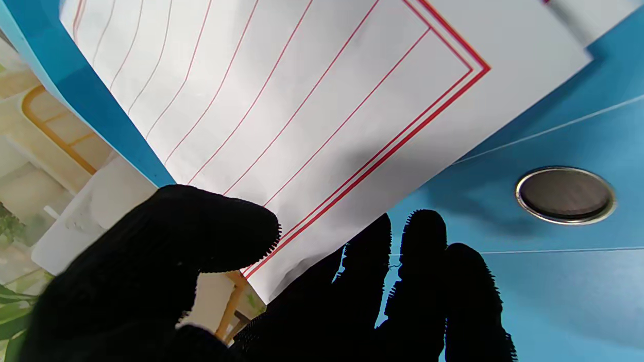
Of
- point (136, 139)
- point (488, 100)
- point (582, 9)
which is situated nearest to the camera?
point (582, 9)

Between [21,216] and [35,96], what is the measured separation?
207 millimetres

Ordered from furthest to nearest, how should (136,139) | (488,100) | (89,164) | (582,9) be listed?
(89,164) > (136,139) > (488,100) > (582,9)

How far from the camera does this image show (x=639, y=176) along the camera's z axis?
87mm

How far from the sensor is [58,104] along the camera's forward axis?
458mm

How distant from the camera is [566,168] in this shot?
97 mm

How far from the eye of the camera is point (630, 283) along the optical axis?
0.377 feet

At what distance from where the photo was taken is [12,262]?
0.350 m

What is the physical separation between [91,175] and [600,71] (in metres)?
0.579

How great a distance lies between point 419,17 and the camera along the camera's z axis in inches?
3.44

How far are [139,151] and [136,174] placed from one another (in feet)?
1.019

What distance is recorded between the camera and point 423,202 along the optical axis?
0.150m

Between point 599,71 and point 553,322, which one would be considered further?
point 553,322

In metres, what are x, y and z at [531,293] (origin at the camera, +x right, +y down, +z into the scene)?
(0.114, 0.061, 0.154)

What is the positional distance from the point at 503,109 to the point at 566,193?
4.4cm

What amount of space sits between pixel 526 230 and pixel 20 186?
0.591 m

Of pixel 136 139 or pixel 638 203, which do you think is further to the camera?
pixel 136 139

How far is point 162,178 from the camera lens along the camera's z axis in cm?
22.7

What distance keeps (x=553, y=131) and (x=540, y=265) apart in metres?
0.078

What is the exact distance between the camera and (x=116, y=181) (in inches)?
18.02

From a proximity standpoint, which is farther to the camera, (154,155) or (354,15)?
(154,155)

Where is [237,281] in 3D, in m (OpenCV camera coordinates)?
(-0.153, 0.182, 0.500)

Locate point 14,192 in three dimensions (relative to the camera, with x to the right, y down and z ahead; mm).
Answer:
(-442, 16, 383)
